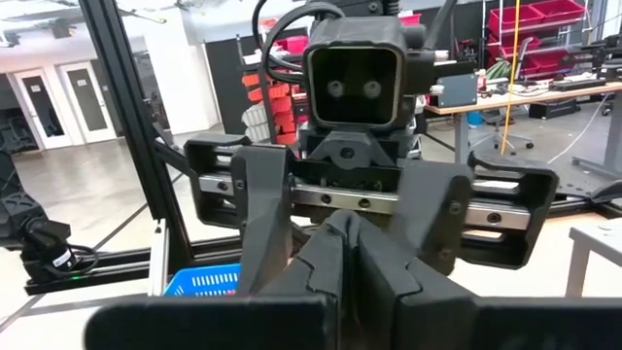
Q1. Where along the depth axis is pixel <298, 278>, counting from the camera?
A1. 6.4 centimetres

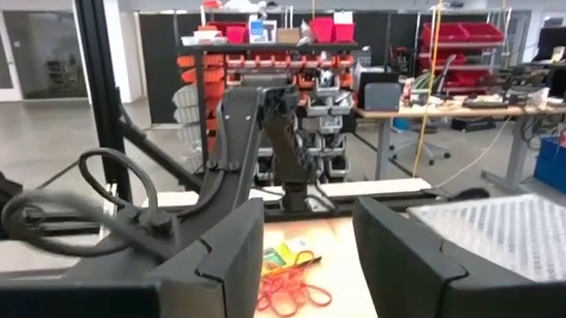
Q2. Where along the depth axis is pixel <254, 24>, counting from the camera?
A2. 218.0 centimetres

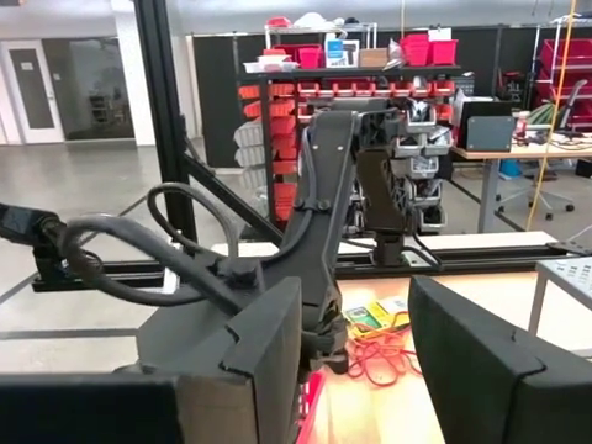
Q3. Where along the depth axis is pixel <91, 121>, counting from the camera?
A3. 525.3 centimetres

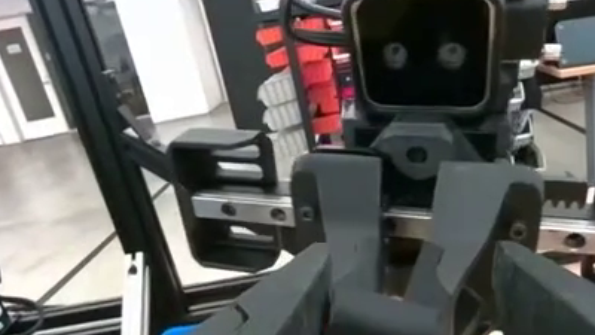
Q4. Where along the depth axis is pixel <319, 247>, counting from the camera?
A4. 10.1 centimetres

